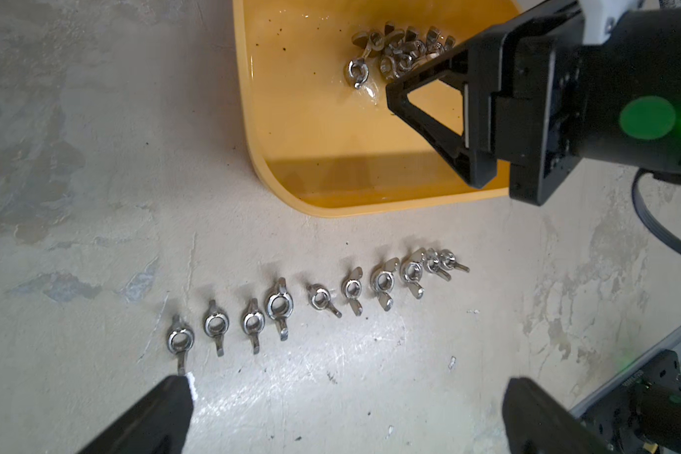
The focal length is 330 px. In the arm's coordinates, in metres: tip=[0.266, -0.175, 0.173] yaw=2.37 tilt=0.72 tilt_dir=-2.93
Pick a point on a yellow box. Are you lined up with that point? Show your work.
Yellow box: pixel (338, 157)
Going straight down, the gripper lands at: (256, 307)
Error right in the picture ≈ 0.062 m
Error up in the picture ≈ 0.106 m
Picture right, in the arm's axes = (cos(yaw), sin(yaw)) = (cos(2.37), sin(2.37)) = (-0.717, 0.697)
Picture up, in the arm's axes = (-sin(yaw), cos(yaw)) = (-0.697, -0.717)
Move = error right × picture right + error up × picture up = 0.062 × (-0.717, 0.697) + 0.106 × (-0.697, -0.717) = (-0.118, -0.033) m
Target = tip + move = (0.266, -0.175) + (-0.118, -0.033) = (0.148, -0.208) m
Length of the move = √((-0.118)² + (-0.033)²) = 0.123 m
Lined up (within 0.02 m)? 0.123 ≥ 0.02, so no
